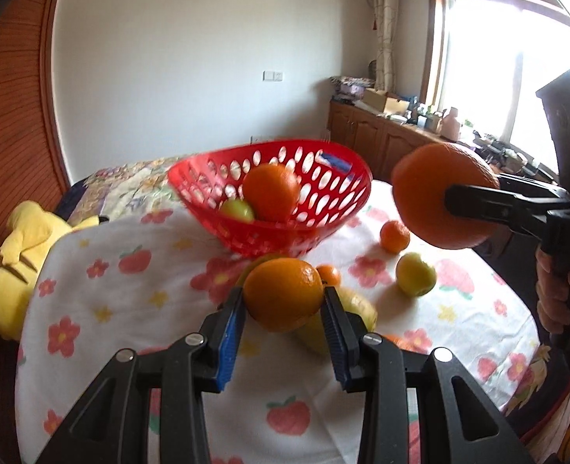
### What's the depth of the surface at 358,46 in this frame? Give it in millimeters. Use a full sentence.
The estimated depth of the surface at 358,46 from the camera is 1727 millimeters.

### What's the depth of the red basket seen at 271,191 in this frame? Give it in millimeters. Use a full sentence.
The estimated depth of the red basket seen at 271,191 from the camera is 303 millimeters.

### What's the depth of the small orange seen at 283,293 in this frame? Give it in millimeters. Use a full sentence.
The estimated depth of the small orange seen at 283,293 from the camera is 98 millimeters.

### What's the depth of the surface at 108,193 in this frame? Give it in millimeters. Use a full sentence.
The estimated depth of the surface at 108,193 from the camera is 842 millimeters.

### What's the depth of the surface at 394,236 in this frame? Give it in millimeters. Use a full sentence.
The estimated depth of the surface at 394,236 from the camera is 297 millimeters.

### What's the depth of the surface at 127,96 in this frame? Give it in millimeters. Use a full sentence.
The estimated depth of the surface at 127,96 from the camera is 1385 millimeters.

